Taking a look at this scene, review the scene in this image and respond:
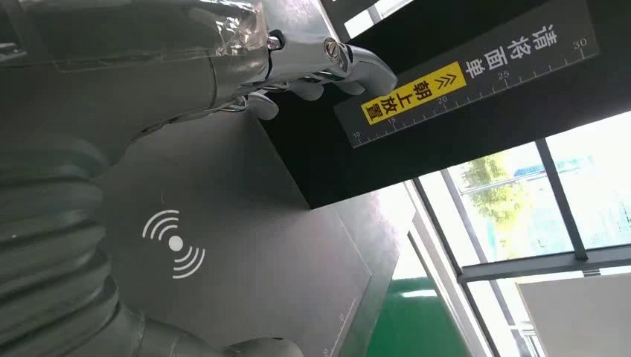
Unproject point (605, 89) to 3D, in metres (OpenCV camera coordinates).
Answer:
(0.198, -0.059, 0.217)

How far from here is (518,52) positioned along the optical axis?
23.0cm

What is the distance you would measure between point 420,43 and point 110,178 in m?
0.254

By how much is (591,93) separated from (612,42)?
33mm

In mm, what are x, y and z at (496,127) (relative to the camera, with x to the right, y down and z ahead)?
(147, -39, 259)

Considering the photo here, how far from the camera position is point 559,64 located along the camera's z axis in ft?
0.728

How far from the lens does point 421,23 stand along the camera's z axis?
0.250 metres

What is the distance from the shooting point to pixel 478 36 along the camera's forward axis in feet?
0.775

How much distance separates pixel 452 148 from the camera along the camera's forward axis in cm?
28.3

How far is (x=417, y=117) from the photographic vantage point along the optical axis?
0.937ft

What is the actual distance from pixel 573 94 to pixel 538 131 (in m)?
0.033

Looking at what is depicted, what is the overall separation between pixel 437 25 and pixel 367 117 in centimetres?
9.7

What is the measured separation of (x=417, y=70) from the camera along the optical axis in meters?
0.267

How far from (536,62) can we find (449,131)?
7.8 centimetres

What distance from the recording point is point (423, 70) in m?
0.265

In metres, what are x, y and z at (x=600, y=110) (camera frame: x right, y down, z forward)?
(0.200, -0.046, 0.223)

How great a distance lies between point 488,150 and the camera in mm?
270
